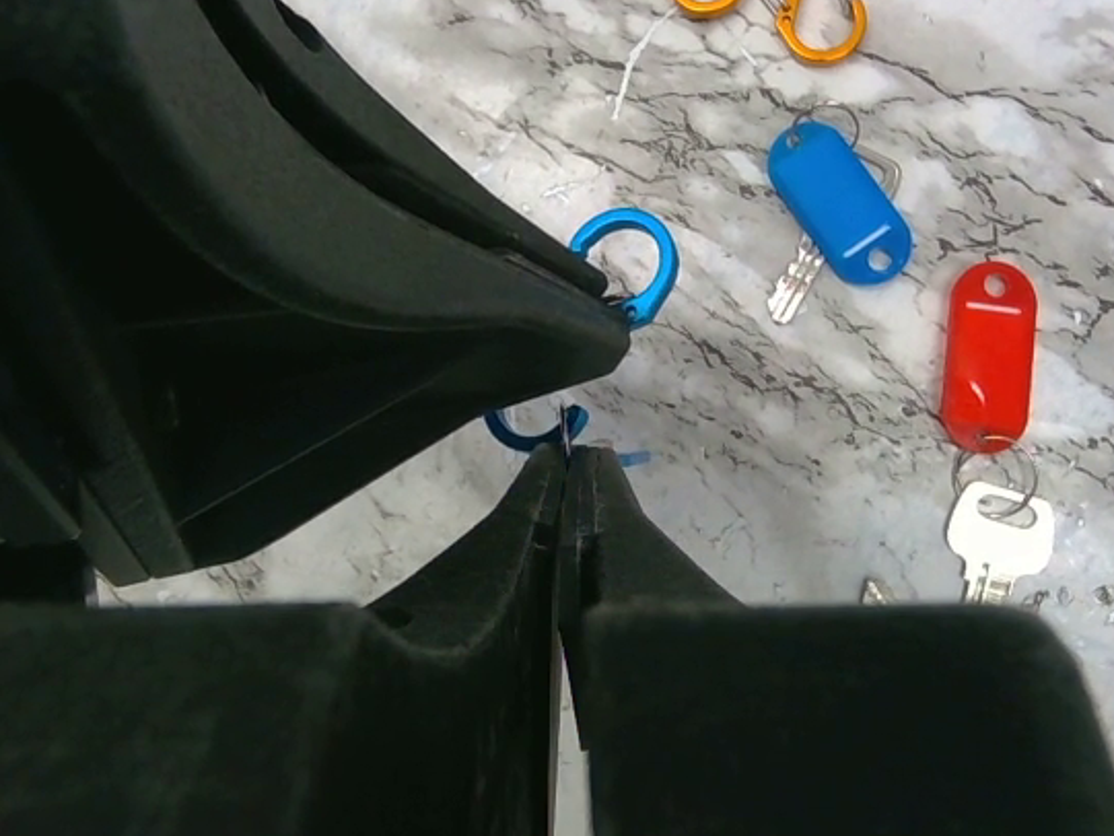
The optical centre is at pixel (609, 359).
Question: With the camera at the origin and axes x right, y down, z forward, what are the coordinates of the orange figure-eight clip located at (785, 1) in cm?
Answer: 4.8, -9.9, 22.2

